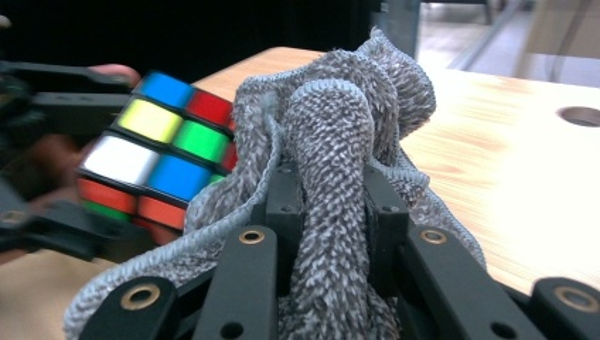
Find the distance between the grey cloth at pixel [333, 142] and the camera. (Unit: m) No need to be exact.
Answer: 0.08
Which is nearer to us in this shot, the spot at [446, 99] or the spot at [304, 228]?
Answer: spot at [304, 228]
Which is further into the scene, the spot at [447, 275] or the spot at [585, 64]?
Answer: spot at [585, 64]
How far does the camera sit from the spot at [340, 193]? (Unit: m) No need to be exact.
Answer: 0.08
Give me the range from the camera to the spot at [582, 50]. (Unit: m) No need to be exact.
Answer: 1.17
